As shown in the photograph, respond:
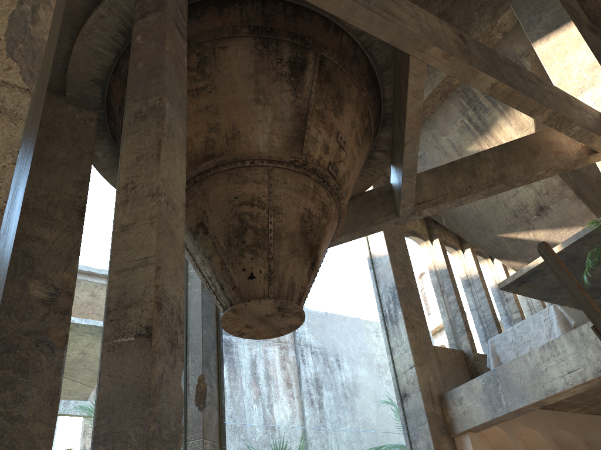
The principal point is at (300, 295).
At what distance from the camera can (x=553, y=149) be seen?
6719 millimetres

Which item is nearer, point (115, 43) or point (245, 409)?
point (115, 43)

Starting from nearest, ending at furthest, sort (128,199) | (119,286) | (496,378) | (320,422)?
(119,286) → (128,199) → (496,378) → (320,422)

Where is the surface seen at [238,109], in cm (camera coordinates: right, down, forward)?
(-58, -175, 487)

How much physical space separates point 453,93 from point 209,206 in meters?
7.01

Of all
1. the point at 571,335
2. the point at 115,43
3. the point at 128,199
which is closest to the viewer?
the point at 128,199

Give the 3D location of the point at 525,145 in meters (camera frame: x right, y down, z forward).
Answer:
(3.01, -2.00, 6.90)

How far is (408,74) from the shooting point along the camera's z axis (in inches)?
204

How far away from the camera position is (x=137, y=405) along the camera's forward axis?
2.40 meters

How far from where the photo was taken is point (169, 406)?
2.53 m

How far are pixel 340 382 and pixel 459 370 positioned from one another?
43337 mm

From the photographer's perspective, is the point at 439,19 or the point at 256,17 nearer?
the point at 256,17

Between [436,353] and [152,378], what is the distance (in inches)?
308

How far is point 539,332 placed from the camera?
26.7ft

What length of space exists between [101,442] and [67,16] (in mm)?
4563

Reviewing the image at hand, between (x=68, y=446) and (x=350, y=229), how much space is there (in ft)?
48.5

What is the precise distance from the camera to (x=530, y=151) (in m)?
6.83

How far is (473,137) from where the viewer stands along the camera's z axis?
10011mm

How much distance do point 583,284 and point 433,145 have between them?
4157mm

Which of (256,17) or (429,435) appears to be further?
(429,435)

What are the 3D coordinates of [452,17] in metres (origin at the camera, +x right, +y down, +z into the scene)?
(2.87, -5.22, 9.71)

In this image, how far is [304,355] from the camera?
168ft

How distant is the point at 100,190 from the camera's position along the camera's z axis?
19.9 m
